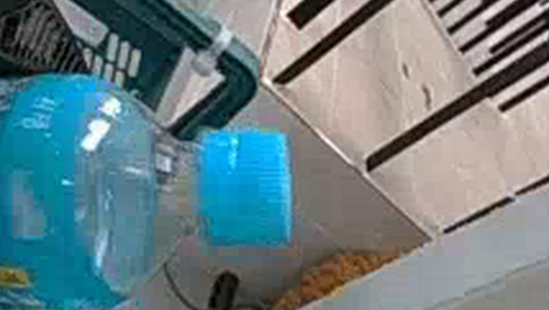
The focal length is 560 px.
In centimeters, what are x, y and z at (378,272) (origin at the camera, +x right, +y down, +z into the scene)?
(5.4, 6.1, 28.4)

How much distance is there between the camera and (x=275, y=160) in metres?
0.166

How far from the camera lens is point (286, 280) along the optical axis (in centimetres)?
137.1

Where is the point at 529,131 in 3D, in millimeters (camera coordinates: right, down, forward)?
(1402, -124, 3056)

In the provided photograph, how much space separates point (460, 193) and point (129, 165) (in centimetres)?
154.7

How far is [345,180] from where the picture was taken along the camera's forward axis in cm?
117.0

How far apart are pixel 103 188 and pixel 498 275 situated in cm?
17.2

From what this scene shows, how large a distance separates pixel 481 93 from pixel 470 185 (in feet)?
2.132

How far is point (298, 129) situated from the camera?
3.640 feet

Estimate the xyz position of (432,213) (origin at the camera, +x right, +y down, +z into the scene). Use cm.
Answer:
(37.9, 14.3, 133.1)

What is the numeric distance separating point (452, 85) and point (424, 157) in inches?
36.88

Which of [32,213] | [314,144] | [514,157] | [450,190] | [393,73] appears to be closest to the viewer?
[32,213]

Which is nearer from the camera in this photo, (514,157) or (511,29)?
(514,157)

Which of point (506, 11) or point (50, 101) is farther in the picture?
point (506, 11)

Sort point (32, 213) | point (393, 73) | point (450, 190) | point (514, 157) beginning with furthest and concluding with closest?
point (514, 157), point (393, 73), point (450, 190), point (32, 213)

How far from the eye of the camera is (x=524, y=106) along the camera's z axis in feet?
10.983

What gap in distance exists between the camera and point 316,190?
1.193 metres

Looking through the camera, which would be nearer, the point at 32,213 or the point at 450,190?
the point at 32,213

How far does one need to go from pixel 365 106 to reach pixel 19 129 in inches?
51.19

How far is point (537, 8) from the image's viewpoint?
341.6 cm

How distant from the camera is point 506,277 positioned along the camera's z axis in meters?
0.232

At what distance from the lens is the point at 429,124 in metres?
1.164
